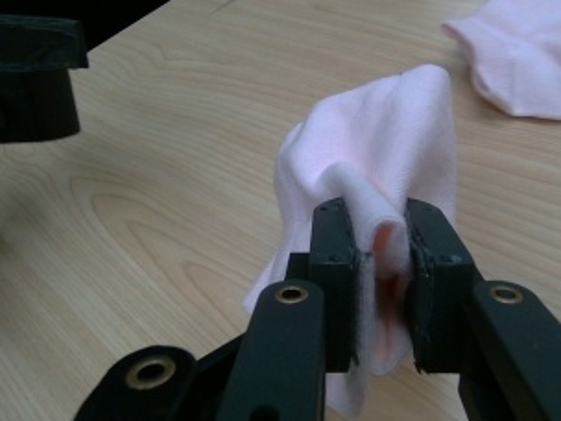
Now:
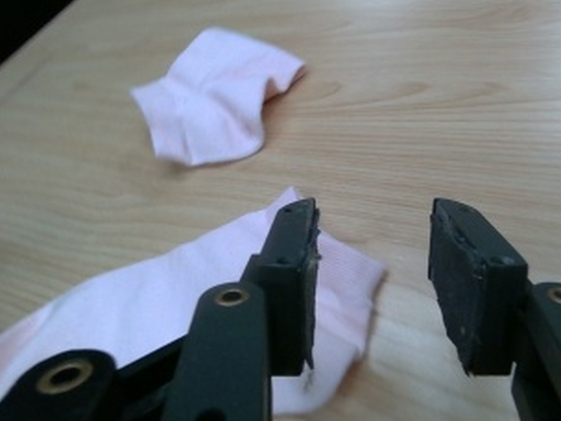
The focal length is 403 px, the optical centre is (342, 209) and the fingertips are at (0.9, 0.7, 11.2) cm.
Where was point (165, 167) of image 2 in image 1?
[471, 109]
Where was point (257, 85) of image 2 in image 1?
out of view
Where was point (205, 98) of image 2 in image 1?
[537, 49]
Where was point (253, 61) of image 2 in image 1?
out of view
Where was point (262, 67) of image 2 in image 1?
out of view
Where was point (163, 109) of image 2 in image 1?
[494, 48]
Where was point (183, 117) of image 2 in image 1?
[517, 61]
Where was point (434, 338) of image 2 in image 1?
out of view
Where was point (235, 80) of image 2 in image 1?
out of view
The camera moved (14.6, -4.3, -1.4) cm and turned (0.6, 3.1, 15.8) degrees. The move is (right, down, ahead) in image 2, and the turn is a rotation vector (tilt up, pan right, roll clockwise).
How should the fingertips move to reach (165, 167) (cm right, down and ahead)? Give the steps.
Same point in image 1: (471, 109)
Lens distortion: small
Without the rotation = (471, 109) rotated by (-0.6, -3.1, -15.8) degrees = (417, 87)
Shift in x = 417 - 165 = 252 px
Pixels from centre = 417 - 342 = 75 px
Depth = (focal length × move right - pixels from centre × move ahead) / shift = (403 × 14.6 - 75 × (-1.4)) / 252 = (5883.8 - (-105)) / 252 = 5988.8 / 252 = 23.8 cm
Right of the camera = (x - centre x) × depth / focal length = (165 - 342) × 23.8 / 403 = -10.5 cm
Down from the camera = (y - centre y) × depth / focal length = (167 - 209) × 23.8 / 403 = -2.5 cm
Offset = (right, down, depth) - fingertips = (-10.5, -2.5, 23.8) - (0.9, 0.7, 11.2) = (-11.4, -3.2, 12.6) cm
Between the fingers? no
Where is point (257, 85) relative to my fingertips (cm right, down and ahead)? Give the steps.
Same point in image 1: out of view, so can't triangulate
Estimated depth ≈ 21.9 cm
Right of the camera = (x - centre x) × depth / focal length = (257 - 342) × 21.9 / 403 = -4.6 cm
Down from the camera = (y - centre y) × depth / focal length = (85 - 209) × 21.9 / 403 = -6.7 cm
Offset = (right, down, depth) - fingertips = (-4.6, -6.7, 21.9) - (0.9, 0.7, 11.2) = (-5.5, -7.4, 10.7) cm
Between the fingers? no
